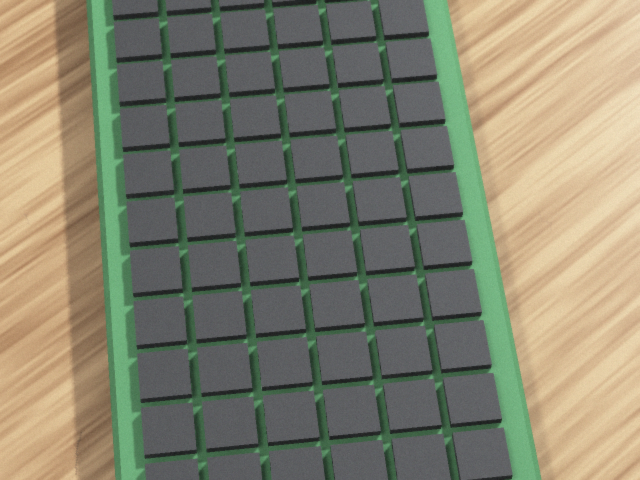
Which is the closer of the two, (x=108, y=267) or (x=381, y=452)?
(x=381, y=452)

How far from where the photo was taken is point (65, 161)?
0.603m

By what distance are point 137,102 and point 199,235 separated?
0.059 metres

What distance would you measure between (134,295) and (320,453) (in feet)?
0.269

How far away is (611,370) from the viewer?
1.852 feet

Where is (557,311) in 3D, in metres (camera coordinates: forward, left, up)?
(0.576, -0.079, -0.024)

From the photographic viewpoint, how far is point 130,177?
0.580 m

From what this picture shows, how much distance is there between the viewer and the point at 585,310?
1.889 ft

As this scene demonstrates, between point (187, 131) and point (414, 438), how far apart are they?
0.446 ft

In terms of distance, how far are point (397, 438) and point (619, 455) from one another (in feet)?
0.241

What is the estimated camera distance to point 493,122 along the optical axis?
0.615 metres

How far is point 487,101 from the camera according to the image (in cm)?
61.9

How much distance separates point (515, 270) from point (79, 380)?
0.150 metres

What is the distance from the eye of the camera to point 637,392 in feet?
1.839

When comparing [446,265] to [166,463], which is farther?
[446,265]

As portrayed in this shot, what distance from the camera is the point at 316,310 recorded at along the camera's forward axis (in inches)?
21.85

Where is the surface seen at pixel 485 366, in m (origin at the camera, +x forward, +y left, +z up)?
(0.547, -0.052, -0.040)

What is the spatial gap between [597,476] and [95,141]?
0.203 meters

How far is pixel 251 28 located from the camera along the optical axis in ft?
2.012

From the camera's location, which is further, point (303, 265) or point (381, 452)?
point (303, 265)

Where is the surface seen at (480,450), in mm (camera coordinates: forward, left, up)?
(531, -49, -65)
